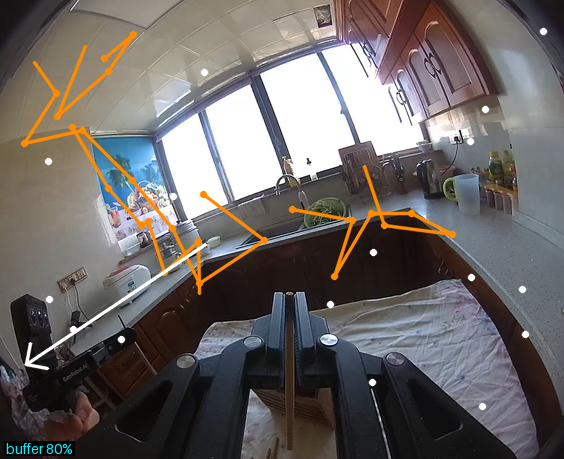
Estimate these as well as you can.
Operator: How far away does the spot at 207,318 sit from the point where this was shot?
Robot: 1.41 metres, roughly.
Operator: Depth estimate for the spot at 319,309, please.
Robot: I'd estimate 1.44 metres.
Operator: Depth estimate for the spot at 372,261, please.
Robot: Somewhere near 1.23 metres.
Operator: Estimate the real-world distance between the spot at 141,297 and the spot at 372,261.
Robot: 1.48 metres or so.
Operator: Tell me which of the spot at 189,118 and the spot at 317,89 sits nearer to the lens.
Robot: The spot at 317,89 is closer.
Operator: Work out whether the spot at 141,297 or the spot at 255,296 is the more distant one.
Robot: It would be the spot at 255,296.
